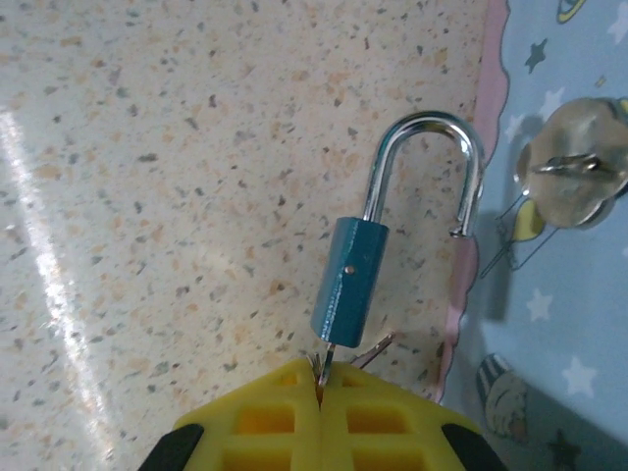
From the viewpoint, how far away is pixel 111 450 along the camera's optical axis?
0.10 m

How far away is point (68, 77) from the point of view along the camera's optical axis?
0.09 metres

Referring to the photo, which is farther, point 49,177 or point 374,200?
point 49,177

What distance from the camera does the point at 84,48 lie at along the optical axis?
0.307 ft

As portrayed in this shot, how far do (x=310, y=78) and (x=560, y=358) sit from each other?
8.5 cm

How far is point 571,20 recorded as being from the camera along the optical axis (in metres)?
0.07

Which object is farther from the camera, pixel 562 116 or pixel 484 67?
pixel 484 67

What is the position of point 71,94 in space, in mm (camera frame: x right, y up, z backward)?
(-60, 36, -94)

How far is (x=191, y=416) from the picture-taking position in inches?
2.64

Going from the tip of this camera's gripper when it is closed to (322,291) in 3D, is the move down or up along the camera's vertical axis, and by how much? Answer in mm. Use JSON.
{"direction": "up", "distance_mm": 24}

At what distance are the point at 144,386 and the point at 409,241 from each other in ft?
0.27

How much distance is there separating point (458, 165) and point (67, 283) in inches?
4.31

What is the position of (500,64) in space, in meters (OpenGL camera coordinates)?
(0.048, 0.045, -0.098)

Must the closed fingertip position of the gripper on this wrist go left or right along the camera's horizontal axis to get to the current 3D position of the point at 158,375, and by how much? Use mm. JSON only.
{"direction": "left", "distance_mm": 43}

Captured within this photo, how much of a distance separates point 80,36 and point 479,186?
0.10 m

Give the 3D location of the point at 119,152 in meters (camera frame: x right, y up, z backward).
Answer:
(-0.050, 0.022, -0.096)

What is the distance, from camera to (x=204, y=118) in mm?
99

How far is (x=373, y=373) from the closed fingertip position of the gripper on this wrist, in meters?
0.02

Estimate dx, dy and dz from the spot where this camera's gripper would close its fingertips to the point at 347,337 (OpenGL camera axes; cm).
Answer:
(0.5, 1.6, 2.1)

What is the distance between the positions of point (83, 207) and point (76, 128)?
0.065ft

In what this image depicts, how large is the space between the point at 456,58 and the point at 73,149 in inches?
4.11

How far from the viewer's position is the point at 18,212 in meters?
0.09

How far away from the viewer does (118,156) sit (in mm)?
96

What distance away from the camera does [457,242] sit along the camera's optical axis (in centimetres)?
11.0
